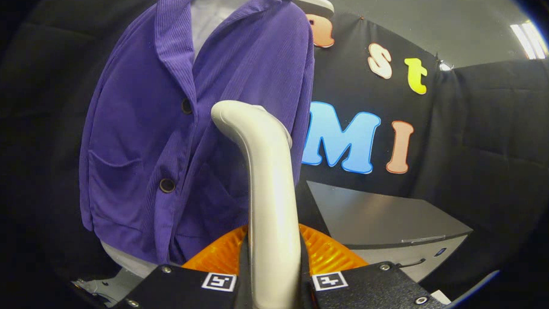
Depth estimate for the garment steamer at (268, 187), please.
Approx. 12.2 cm.
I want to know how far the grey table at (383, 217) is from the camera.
Approx. 40.3 cm.
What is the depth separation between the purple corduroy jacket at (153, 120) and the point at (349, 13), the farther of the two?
Approx. 57.9 cm.
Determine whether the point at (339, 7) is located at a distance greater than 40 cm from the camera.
Yes.
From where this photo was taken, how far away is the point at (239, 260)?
Approx. 9.0 cm.
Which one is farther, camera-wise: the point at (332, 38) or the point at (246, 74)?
The point at (332, 38).
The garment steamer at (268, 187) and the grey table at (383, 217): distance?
Approx. 41.5 cm.
